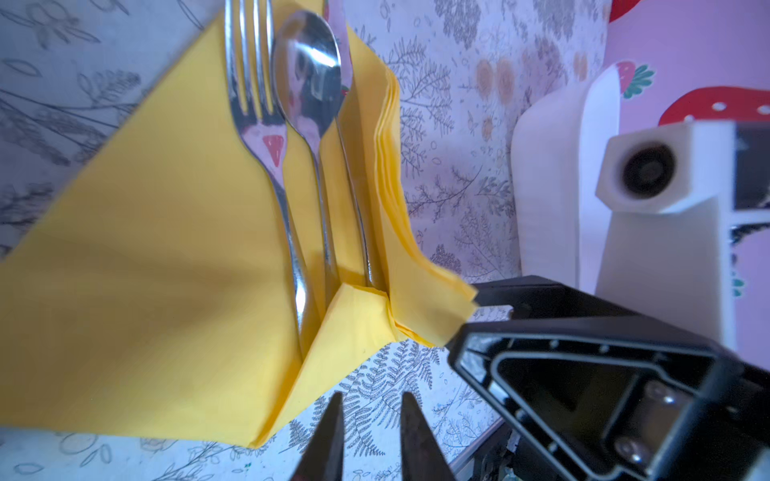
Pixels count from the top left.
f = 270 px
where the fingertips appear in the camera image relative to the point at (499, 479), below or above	Above
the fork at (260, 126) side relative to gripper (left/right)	Left
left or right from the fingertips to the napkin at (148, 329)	Left
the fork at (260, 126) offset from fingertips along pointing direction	3 inches
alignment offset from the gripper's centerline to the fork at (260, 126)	2 inches to the left / 3 inches up
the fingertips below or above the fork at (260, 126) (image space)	Below
